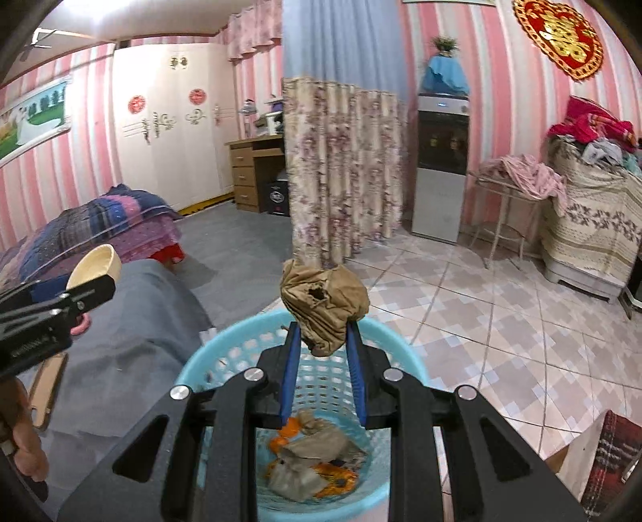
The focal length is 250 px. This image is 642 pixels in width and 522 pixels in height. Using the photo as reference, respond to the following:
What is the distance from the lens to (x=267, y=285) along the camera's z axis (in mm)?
1263

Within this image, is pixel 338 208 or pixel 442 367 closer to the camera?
pixel 442 367

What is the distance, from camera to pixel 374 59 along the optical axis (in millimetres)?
992

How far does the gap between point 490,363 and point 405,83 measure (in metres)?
1.84

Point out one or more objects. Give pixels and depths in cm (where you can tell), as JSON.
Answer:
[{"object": "crumpled brown paper wad", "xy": [323, 301], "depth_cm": 11.5}, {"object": "floral curtain", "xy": [341, 169], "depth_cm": 110.3}, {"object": "tan phone case", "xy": [48, 386]}, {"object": "water dispenser", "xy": [441, 161]}]

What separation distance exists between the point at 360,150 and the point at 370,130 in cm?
15.9

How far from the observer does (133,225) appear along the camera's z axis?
1.00 meters

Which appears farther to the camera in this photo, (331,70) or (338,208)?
(338,208)

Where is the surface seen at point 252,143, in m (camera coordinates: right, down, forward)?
(-0.639, -1.101, 2.015)

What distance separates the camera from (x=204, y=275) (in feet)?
4.50

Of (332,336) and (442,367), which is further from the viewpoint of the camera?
(442,367)

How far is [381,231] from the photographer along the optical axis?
1.52m

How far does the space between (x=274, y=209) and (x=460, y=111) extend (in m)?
1.77

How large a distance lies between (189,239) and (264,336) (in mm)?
1947

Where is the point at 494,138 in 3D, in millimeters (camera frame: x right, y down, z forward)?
(1260, -912, 1303)

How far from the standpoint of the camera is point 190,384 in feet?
0.69

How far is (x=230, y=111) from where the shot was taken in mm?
2546

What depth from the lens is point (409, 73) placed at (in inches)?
56.32
